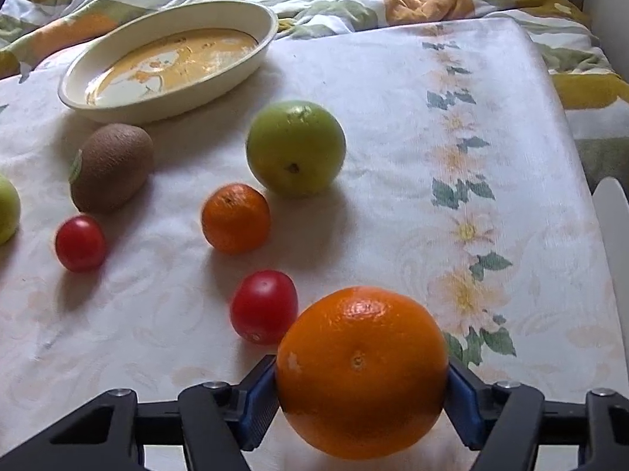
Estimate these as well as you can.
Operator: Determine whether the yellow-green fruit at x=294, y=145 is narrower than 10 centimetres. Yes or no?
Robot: yes
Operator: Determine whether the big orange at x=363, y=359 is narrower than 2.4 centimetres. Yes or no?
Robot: no
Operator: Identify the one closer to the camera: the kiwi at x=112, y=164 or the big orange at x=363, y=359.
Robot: the big orange
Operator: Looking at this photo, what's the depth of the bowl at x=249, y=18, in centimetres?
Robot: 35.0 centimetres
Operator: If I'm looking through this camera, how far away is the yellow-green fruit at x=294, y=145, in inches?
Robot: 8.2 inches
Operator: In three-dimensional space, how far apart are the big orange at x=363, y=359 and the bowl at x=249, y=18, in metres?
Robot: 0.360 metres
